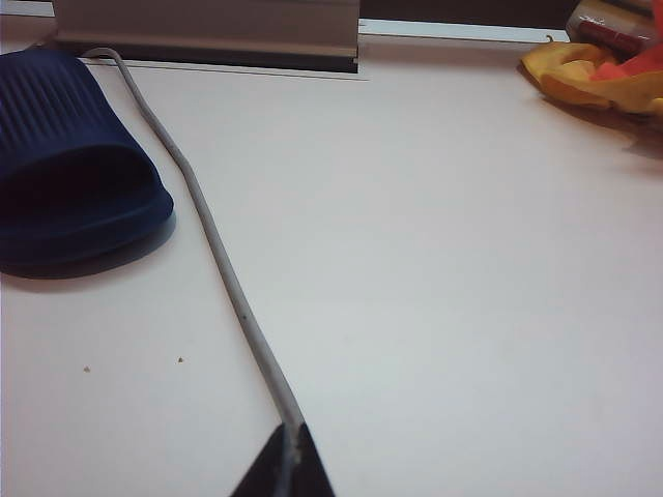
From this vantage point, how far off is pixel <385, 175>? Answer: 36.7cm
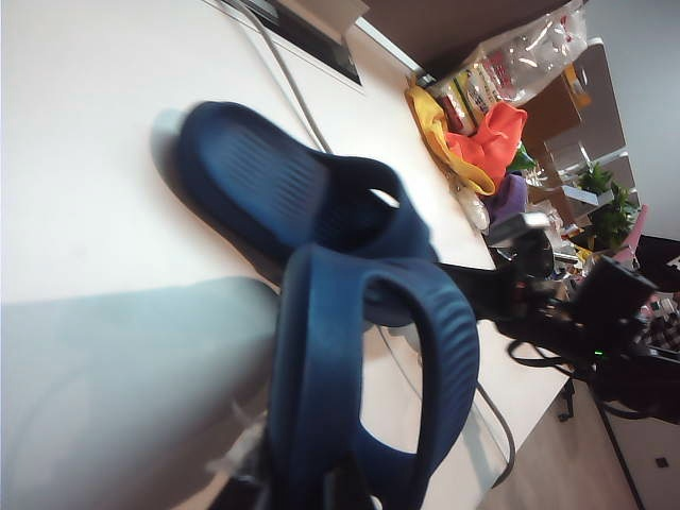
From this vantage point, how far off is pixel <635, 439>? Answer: 345.7cm
